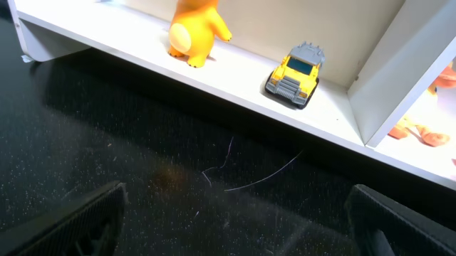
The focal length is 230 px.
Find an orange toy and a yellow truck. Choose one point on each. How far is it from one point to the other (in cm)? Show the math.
Orange toy: at (198, 23), depth ≈ 30.4 cm
Yellow truck: at (292, 82), depth ≈ 29.1 cm
Offset across the image ≈ 14.5 cm
Depth offset = 30.4 - 29.1 = 1.3 cm
Straight-line distance = √(offset across the image² + depth offset²) = √(14.5² + 1.3²) = 14.6 cm
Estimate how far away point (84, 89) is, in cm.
37.9
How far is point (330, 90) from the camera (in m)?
0.40
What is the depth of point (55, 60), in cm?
42.6
